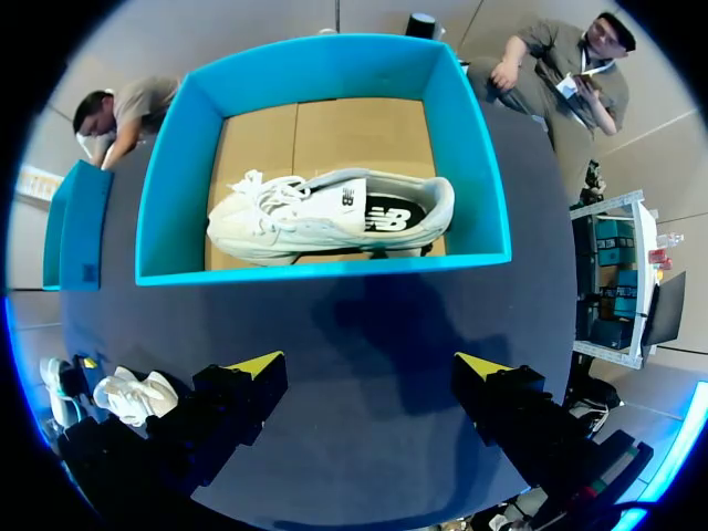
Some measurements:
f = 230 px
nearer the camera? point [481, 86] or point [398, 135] point [398, 135]
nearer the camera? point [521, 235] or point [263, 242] point [263, 242]
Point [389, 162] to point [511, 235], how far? 8.9 inches
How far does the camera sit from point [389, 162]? 12.2 inches
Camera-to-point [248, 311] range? 11.6 inches
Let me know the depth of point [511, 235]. 12.8 inches
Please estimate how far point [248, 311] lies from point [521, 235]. 17.4 inches
